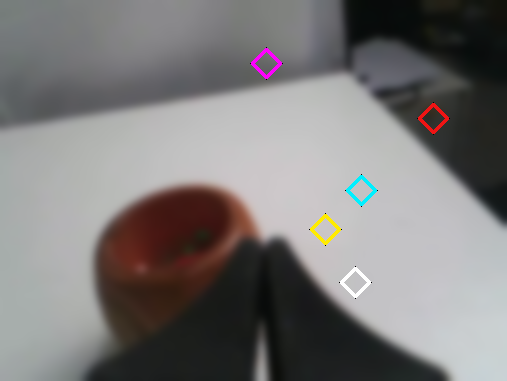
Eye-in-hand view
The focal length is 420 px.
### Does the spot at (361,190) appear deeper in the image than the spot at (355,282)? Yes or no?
yes

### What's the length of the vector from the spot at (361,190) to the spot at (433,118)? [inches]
The Euclidean distance from the spot at (361,190) to the spot at (433,118) measures 25.7 inches.

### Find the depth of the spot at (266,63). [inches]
The distance from the camera to the spot at (266,63) comes out to 30.8 inches.

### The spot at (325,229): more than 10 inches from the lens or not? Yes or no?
yes

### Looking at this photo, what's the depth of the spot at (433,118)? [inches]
The distance from the camera to the spot at (433,118) is 39.1 inches.

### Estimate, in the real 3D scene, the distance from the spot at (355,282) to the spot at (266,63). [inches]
Between the spot at (355,282) and the spot at (266,63), the distance is 21.3 inches.

